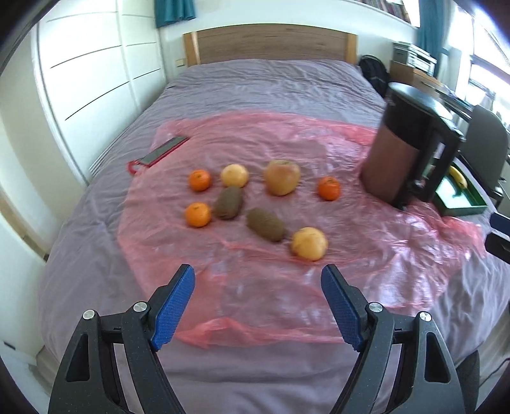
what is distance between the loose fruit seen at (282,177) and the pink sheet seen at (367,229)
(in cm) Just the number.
17.6
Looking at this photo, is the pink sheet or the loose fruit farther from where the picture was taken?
loose fruit
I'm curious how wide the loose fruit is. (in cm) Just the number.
7.0
